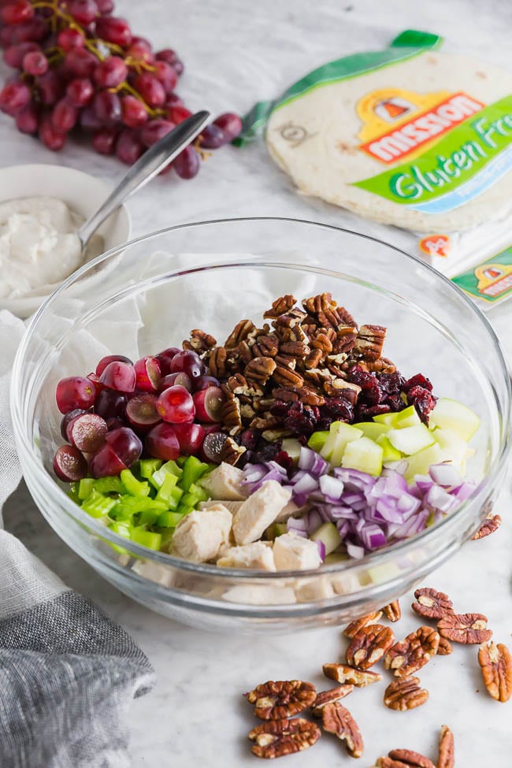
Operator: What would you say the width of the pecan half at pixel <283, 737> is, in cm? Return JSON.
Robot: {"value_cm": 1.6}
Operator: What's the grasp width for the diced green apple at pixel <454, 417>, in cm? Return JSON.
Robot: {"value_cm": 1.4}
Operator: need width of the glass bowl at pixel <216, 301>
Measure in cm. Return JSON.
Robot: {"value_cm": 27.2}
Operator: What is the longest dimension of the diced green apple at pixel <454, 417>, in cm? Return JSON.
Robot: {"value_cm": 2.5}
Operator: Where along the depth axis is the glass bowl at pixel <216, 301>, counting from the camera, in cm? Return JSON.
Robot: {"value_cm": 75.4}
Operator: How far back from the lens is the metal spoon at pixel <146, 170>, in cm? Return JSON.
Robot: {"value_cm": 81.8}
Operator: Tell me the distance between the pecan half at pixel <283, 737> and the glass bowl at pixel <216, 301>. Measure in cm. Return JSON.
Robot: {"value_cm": 27.6}
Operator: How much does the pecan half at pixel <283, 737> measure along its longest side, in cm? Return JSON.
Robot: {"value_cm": 3.2}
